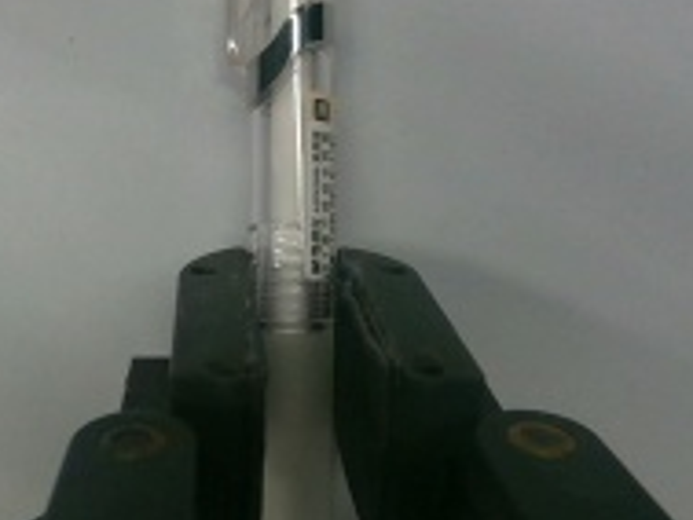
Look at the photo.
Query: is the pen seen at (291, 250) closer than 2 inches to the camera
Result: No
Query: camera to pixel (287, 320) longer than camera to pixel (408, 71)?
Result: No
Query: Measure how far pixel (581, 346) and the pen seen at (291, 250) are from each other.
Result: They're about 1.8 inches apart.
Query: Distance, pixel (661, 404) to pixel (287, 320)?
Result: They're about 2.2 inches apart.
